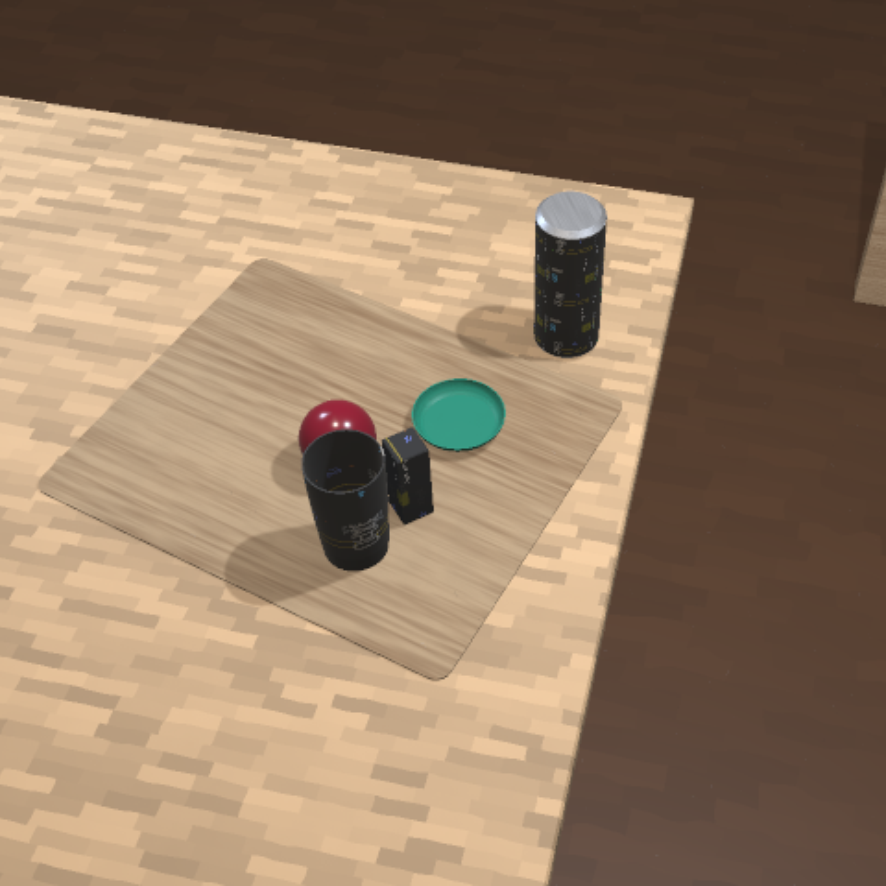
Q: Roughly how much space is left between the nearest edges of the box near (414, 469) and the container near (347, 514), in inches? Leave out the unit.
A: 0.4
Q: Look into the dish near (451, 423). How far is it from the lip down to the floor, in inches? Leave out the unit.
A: 0.4
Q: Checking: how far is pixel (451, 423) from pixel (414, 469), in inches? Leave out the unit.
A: 4.2
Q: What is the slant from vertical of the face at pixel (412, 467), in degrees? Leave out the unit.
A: 1
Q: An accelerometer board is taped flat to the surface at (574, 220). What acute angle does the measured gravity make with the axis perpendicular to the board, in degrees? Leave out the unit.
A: 1
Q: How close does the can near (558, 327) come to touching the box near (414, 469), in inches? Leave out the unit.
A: 6.6
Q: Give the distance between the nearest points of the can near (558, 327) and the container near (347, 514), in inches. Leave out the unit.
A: 8.1
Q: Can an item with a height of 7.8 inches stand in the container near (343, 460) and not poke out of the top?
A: no
